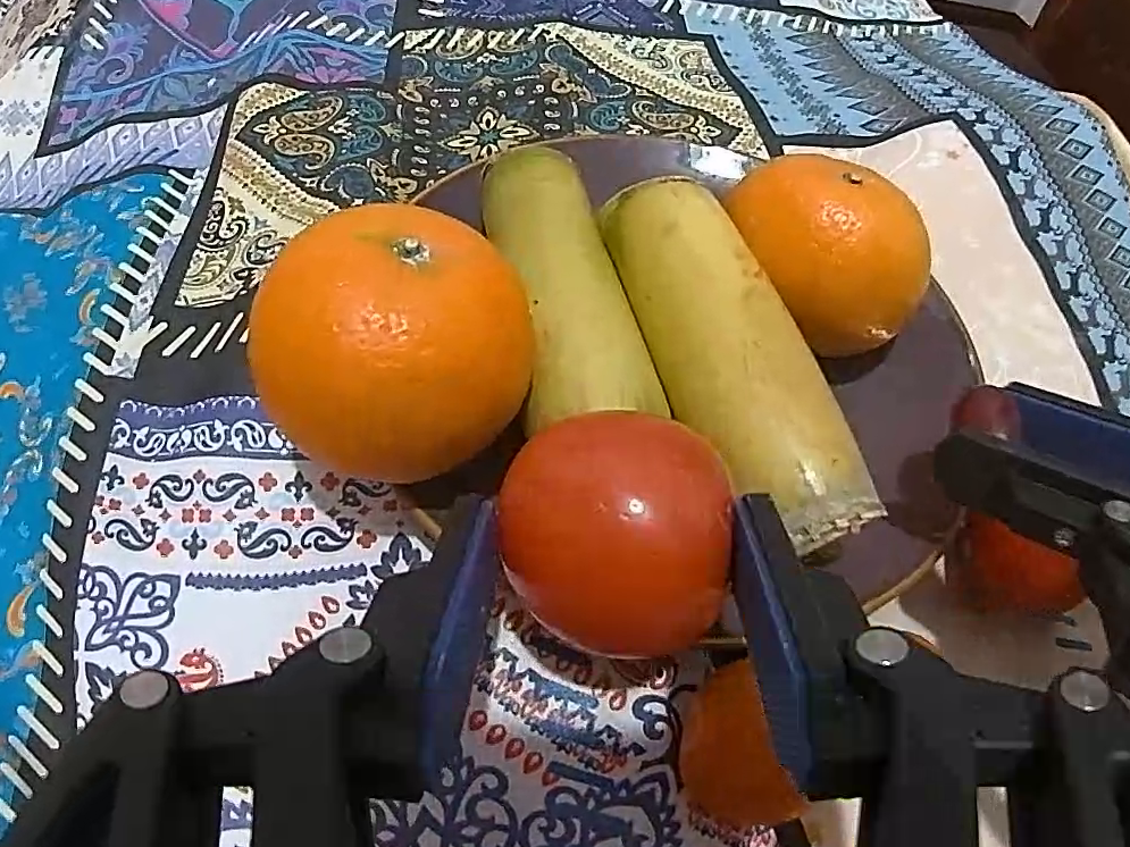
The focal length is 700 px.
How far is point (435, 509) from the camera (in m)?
0.148
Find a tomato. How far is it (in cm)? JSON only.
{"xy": [617, 530], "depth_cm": 10.5}
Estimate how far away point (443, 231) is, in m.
0.148
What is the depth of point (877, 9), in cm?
40.9
